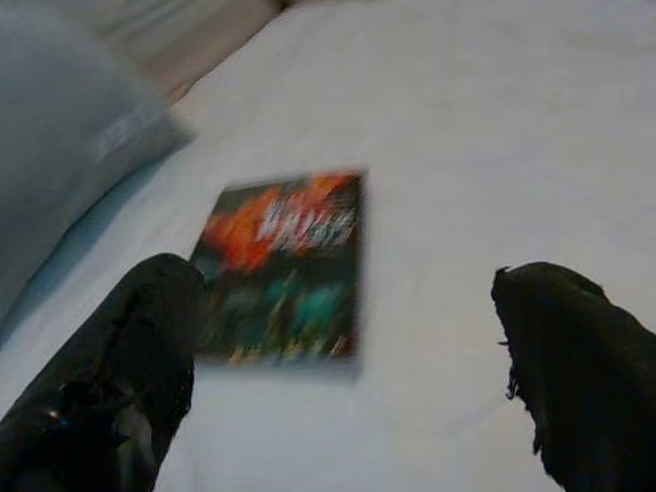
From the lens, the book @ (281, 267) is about 35.6 cm away.
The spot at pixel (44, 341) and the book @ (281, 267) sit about 19.8 cm from each other.
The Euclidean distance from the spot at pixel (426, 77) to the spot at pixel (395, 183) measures 24.0 cm.
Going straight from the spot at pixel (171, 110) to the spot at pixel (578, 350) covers 59.8 cm.
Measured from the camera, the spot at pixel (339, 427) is 27.5 cm away.
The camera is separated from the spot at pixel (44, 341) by 36.4 cm.
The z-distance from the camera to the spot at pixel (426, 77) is 60.3 cm.
